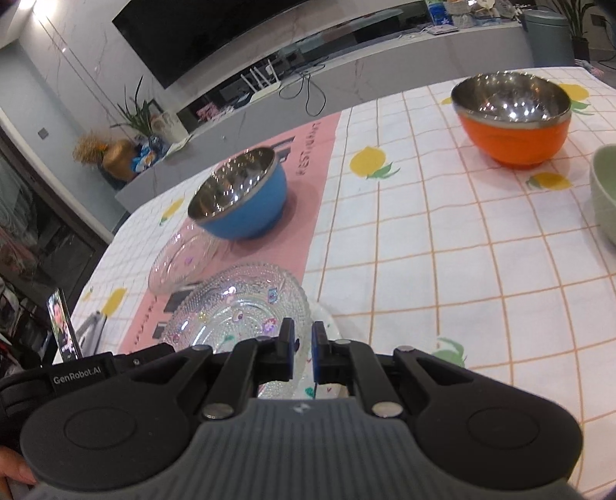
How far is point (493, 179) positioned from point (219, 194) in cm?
31.3

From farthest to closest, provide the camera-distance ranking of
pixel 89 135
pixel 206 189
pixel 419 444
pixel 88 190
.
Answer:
pixel 88 190 > pixel 89 135 > pixel 206 189 > pixel 419 444

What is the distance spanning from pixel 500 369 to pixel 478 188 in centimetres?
16.4

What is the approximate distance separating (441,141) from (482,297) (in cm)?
20.5

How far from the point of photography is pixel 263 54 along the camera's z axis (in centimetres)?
135.1

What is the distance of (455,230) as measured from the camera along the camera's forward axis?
21.2cm

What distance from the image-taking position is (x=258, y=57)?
4.491 ft

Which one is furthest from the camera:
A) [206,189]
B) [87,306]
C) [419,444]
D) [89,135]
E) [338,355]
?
[89,135]

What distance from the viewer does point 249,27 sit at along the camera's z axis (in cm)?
114.4

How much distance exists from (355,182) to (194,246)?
0.24 m

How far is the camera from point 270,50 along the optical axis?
1329mm

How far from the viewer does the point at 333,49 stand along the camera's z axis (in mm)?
1300

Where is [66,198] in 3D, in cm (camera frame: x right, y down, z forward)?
(-201.7, -53.6, 184.1)

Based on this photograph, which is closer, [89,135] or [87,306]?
[87,306]

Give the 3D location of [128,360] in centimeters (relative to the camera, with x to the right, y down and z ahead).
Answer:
(-10.6, 6.1, 14.7)

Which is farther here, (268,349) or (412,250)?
(412,250)

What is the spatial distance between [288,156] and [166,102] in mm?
1784

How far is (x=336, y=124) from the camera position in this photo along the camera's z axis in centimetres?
44.0

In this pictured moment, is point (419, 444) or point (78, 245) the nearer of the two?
point (419, 444)

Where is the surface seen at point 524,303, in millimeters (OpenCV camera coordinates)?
(149, 28, 149)

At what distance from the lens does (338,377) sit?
9.0 cm

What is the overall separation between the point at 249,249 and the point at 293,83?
1.26m

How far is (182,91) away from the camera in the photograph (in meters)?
1.58
